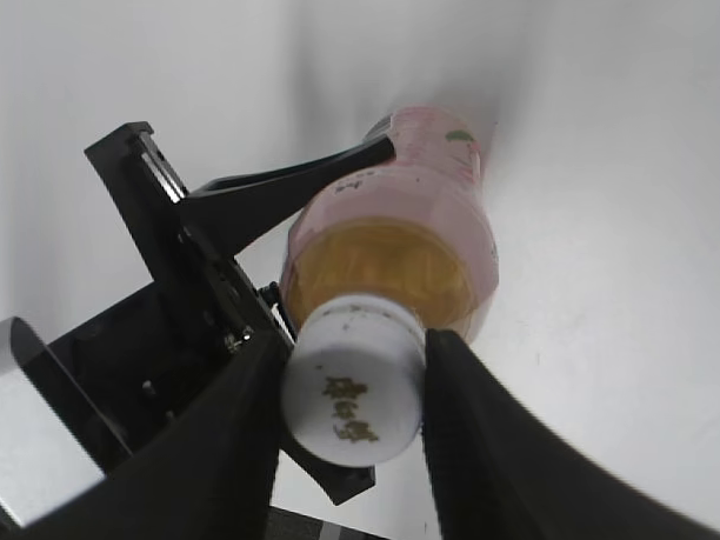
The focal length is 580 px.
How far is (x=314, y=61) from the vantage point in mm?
313

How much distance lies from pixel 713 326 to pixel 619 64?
136mm

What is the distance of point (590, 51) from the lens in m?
0.270

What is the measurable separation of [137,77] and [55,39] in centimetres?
6.3

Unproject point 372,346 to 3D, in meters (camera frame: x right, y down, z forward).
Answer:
(0.002, 0.014, 0.109)

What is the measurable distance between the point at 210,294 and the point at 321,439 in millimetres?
92

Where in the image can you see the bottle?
(394,241)

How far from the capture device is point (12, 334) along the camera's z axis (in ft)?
0.455

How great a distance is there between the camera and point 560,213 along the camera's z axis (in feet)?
0.963

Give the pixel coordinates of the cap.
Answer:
[353,395]

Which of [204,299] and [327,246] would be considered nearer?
[327,246]

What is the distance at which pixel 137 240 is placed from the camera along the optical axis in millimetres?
191

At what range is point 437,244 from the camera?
0.142 meters

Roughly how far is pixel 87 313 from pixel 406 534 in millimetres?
263

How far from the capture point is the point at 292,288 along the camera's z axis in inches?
6.02

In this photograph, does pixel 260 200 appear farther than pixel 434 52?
No

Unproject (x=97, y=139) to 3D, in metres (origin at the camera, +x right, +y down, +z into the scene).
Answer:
(-0.169, -0.084, 0.371)

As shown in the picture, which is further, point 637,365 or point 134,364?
point 637,365

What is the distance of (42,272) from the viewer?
415 millimetres
